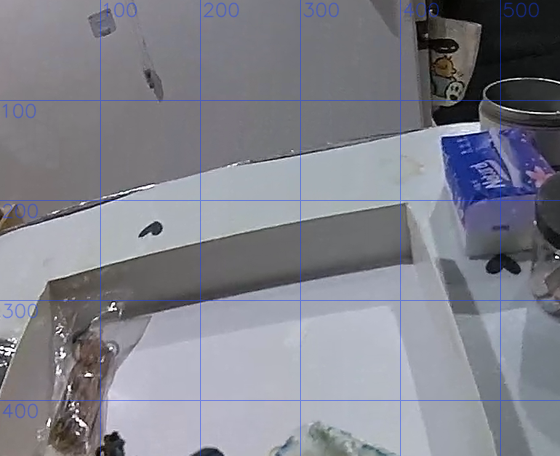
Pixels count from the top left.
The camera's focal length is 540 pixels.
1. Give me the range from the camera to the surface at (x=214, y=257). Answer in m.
0.432 m
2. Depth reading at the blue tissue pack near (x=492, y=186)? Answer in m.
0.385 m
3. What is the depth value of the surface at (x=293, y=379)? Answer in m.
0.354 m
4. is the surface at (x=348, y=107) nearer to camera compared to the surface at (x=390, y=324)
no
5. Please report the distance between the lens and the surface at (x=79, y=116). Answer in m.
1.230 m
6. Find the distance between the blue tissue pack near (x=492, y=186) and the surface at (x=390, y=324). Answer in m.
0.130 m
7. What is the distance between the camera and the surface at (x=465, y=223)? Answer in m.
0.395 m
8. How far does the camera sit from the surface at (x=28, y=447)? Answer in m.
0.348 m
